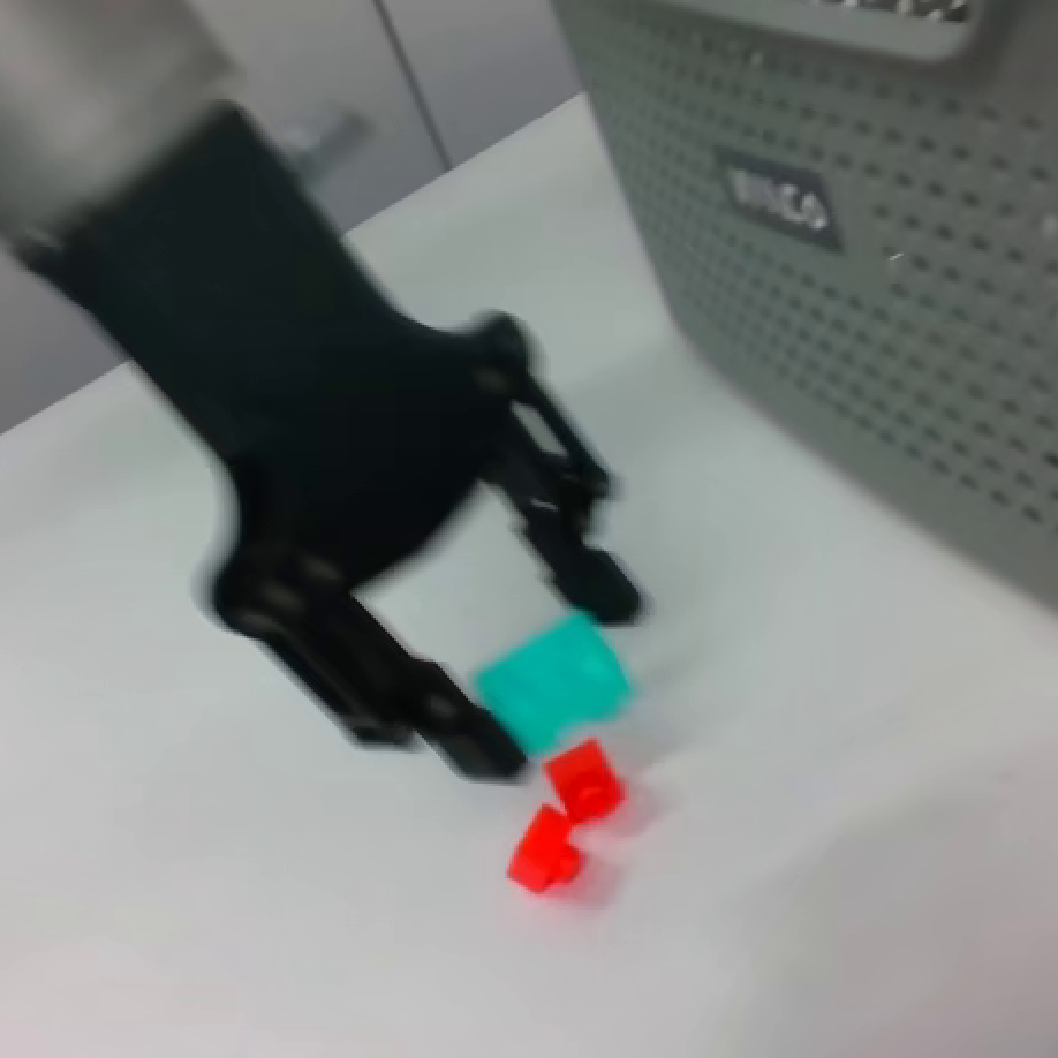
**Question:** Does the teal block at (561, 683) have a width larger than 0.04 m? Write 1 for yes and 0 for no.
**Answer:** 0

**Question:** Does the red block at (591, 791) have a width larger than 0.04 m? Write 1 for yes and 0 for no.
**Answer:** 0

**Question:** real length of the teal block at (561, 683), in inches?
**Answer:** 1.3 in

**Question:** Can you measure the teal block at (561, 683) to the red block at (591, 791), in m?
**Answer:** 0.032 m

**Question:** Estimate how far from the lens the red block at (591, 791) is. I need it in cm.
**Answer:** 35.3 cm

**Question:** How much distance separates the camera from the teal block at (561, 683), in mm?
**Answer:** 342 mm

